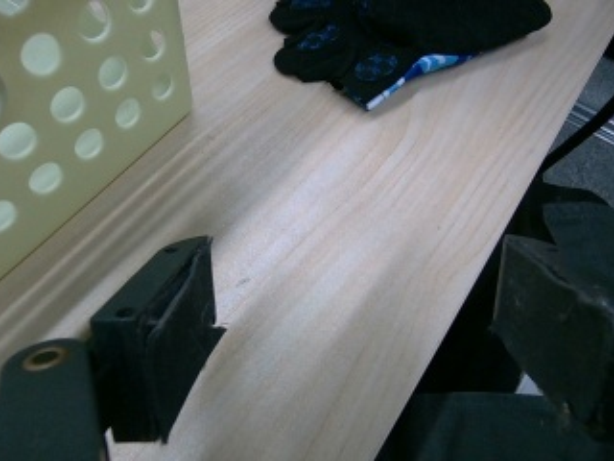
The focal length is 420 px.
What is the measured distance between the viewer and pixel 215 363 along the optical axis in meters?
0.117

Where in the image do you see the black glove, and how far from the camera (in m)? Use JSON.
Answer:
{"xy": [396, 33], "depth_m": 0.172}

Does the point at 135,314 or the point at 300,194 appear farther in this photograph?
the point at 300,194

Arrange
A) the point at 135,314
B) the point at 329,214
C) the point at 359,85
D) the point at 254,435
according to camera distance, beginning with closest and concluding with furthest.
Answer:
the point at 135,314 < the point at 254,435 < the point at 329,214 < the point at 359,85

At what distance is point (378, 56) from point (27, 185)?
13.2cm

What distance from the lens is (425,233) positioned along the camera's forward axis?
0.143 metres

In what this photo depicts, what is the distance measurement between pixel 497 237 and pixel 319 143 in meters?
0.073

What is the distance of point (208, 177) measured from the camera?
0.481 ft

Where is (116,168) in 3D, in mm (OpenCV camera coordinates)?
(-62, -20, 138)

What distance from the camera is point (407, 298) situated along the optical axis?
131 millimetres

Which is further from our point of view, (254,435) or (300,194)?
(300,194)

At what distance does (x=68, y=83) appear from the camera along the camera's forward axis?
10.4 cm

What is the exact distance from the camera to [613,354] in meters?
0.060

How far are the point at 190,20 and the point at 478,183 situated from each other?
0.466ft

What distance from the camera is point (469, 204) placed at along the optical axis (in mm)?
150

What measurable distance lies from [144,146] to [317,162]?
0.198ft

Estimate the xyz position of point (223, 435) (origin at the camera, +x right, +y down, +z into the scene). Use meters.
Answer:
(-0.022, 0.053, 0.108)

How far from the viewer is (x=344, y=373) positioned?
4.65 inches
